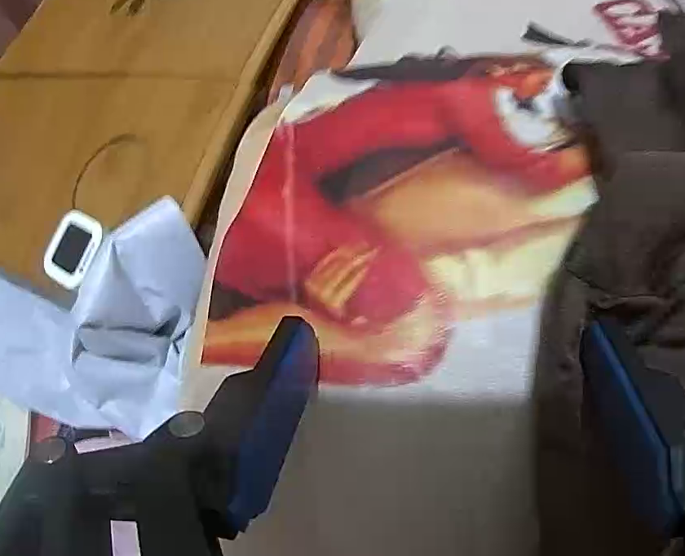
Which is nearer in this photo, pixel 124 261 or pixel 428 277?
pixel 428 277

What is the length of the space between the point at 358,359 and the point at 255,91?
0.769 ft

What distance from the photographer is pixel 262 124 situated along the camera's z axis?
0.582 feet

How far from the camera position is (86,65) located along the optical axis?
0.35m

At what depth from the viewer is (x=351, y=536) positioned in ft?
0.39

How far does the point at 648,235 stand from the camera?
10.8 cm

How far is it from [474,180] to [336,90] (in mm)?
70

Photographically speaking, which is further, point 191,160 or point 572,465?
point 191,160

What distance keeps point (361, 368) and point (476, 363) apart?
29mm

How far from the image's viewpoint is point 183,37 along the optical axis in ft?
1.08

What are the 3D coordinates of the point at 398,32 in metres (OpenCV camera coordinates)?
(0.025, -0.123, 0.230)

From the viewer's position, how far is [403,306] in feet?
0.43

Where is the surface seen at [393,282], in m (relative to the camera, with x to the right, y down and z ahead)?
(0.014, 0.001, 0.134)

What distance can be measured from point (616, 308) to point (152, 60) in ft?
1.13

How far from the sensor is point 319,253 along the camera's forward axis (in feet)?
0.46

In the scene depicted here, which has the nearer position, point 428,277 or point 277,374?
point 277,374

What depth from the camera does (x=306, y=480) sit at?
0.12 m
